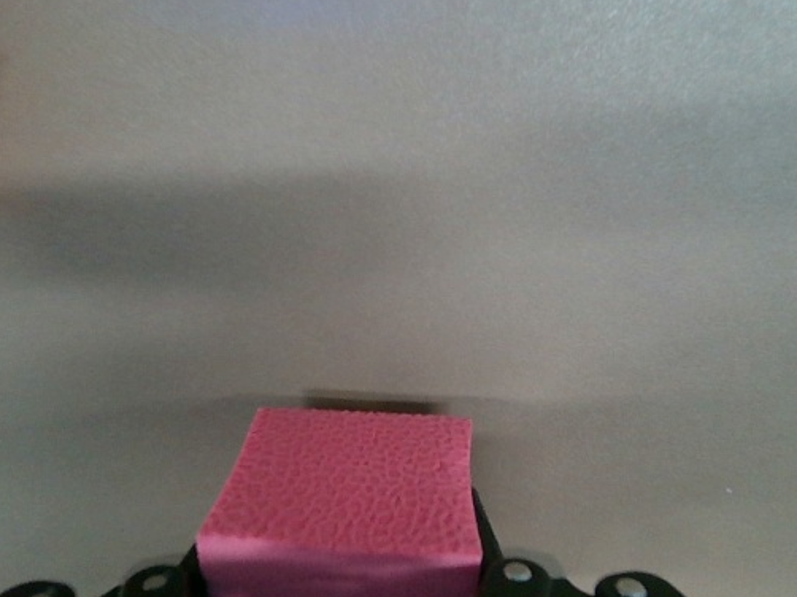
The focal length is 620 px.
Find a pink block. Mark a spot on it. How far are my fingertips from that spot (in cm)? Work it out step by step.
Where the fingertips would meet: pixel (353, 513), depth ≈ 16.4 cm
Pink block: pixel (338, 548), depth ≈ 11.7 cm
Ahead = object depth - fingertip depth = 11.7 - 16.4 = -4.7 cm
Right of the fingertips ≈ 0.0 cm
Down from the fingertips ≈ -1.1 cm
Total distance = √(ahead² + right² + down²) = √((-4.7)² + 0.0² + (-1.1)²) = 4.8 cm
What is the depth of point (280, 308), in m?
0.183
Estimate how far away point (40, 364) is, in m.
0.195
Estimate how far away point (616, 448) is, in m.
0.187
